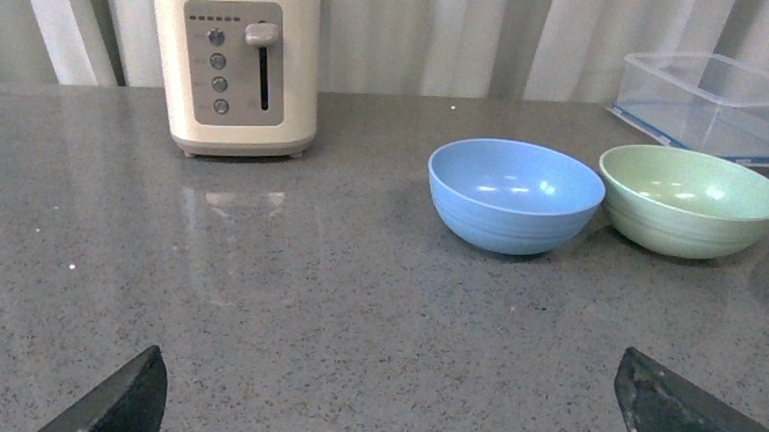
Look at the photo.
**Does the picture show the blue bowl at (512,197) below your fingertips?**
no

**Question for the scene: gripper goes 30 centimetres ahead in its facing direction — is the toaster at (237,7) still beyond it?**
yes

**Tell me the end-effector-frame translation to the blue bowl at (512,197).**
14.7 centimetres to the right, 12.5 centimetres down, 35.8 centimetres forward

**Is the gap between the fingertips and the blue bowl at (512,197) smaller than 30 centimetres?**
no

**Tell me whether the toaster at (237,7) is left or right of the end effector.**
left

